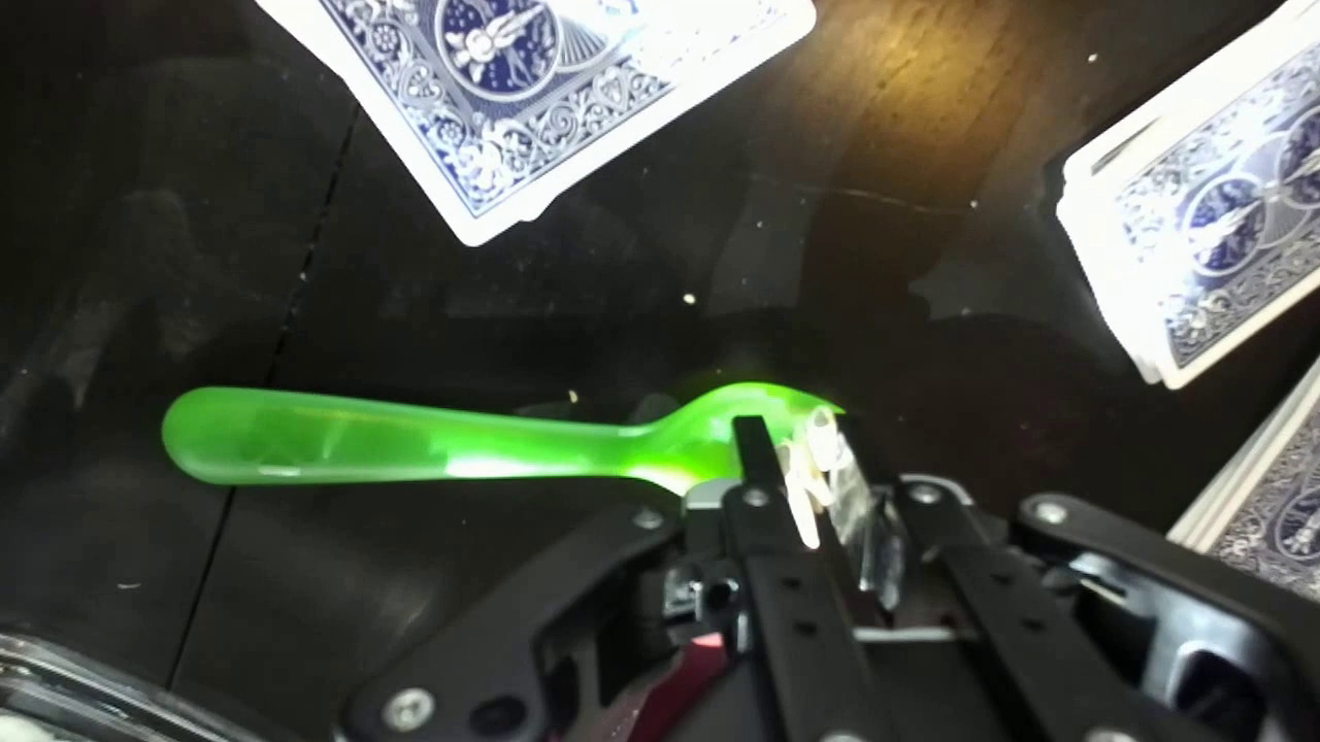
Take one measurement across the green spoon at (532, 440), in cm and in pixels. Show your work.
Actual span ≈ 13.7 cm
Edge pixels: (164, 444), (793, 438)
Span in the image = √((793 − 164)² + (444 − 438)²) = 629 px
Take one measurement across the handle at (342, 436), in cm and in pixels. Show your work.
Actual span ≈ 10.3 cm
Edge pixels: (162, 436), (644, 436)
Span in the image = 644 − 162 = 482 px
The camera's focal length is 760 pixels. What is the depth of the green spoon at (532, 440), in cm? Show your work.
Distance = focal length × actual span ÷ span in the image = 760 × 13.7 ÷ 629 = 16.6 cm
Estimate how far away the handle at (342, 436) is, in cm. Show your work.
Distance = focal length × actual span ÷ span in the image = 760 × 10.3 ÷ 482 = 16.2 cm
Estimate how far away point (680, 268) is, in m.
0.17
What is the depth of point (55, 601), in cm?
17.4
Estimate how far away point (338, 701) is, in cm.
19.4
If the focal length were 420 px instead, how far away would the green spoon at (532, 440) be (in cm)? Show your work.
Distance = focal length × actual span ÷ span in the image = 420 × 13.7 ÷ 629 = 9.1 cm
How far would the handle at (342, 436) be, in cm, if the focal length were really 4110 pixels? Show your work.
Distance = focal length × actual span ÷ span in the image = 4110 × 10.3 ÷ 482 = 87.8 cm
